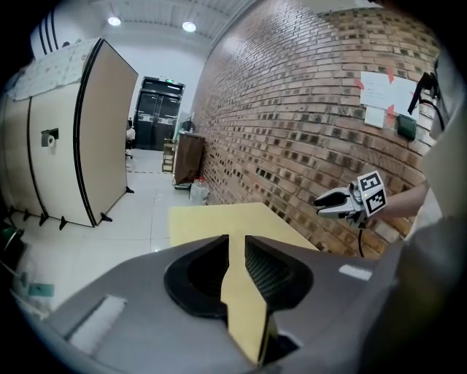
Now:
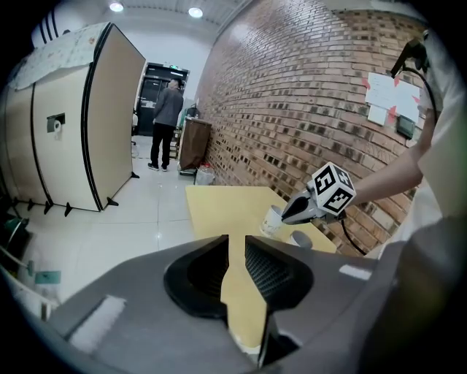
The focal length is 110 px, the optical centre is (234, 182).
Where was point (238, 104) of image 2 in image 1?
[229, 116]
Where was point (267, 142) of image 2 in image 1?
[258, 155]
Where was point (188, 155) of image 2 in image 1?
[183, 170]
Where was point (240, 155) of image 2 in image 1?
[233, 168]
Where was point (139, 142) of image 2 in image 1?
[136, 156]
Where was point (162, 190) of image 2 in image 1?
[156, 205]
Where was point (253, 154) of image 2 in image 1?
[245, 168]
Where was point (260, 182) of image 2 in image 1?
[254, 197]
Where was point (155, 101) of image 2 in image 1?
[152, 114]
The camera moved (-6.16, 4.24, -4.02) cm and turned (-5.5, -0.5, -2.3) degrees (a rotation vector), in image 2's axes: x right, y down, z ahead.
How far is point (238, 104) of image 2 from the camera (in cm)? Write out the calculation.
Same point in image 1: (229, 116)
Lens distortion: too large to triangulate
Depth: about 123.0 cm
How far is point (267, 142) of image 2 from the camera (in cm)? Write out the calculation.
Same point in image 1: (258, 155)
Lens distortion: small
Without the rotation = (258, 155) rotated by (5.5, 0.5, 2.3) degrees = (261, 144)
Shift in x = 261 - 267 = -6 px, too small to triangulate
Depth: about 86.1 cm
